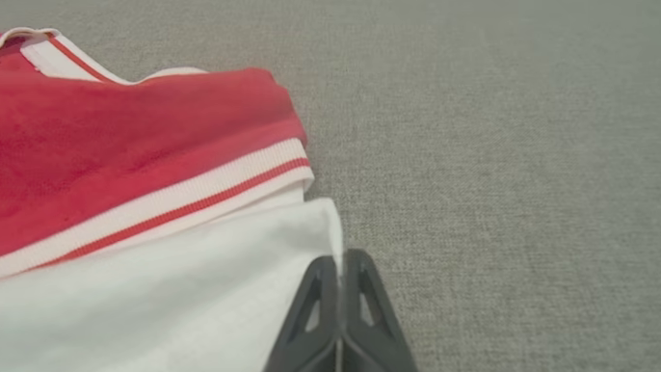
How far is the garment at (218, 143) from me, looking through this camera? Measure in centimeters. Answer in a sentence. The camera is separated from the garment at (218, 143) by 15.5 cm.
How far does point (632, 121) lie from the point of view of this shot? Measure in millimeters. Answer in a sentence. Point (632, 121) has a depth from the camera of 179 mm.
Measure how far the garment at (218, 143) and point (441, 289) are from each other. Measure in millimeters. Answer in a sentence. Going straight from the garment at (218, 143) to point (441, 289) covers 83 mm.
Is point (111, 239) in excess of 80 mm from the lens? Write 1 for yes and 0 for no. 1
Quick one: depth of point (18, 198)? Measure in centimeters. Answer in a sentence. Along the camera's viewing axis, point (18, 198) is 14.6 cm out.
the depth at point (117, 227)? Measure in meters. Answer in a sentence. From where the picture was taken, point (117, 227) is about 0.138 m away.
